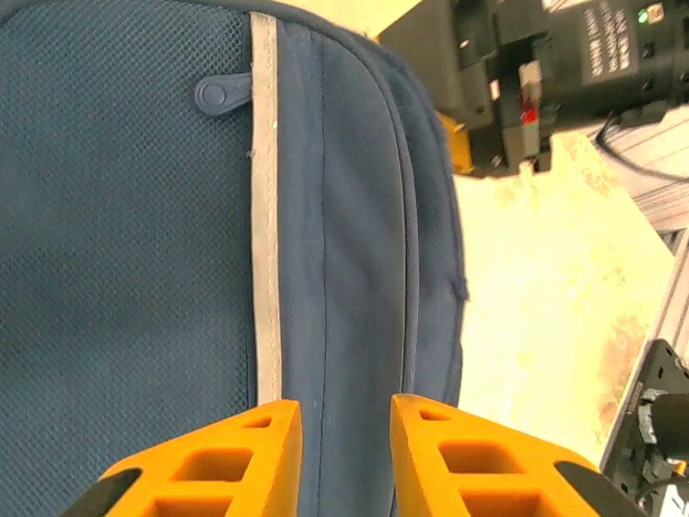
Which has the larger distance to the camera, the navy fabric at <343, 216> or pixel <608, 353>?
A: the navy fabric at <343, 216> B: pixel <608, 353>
B

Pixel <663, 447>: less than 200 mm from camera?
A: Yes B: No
B

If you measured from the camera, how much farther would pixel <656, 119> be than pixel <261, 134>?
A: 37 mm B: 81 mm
A

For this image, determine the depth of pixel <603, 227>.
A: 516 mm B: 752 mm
A

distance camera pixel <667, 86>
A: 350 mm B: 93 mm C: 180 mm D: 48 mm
C

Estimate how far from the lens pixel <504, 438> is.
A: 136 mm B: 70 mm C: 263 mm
B

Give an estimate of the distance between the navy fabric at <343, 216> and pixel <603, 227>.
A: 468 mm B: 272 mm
A

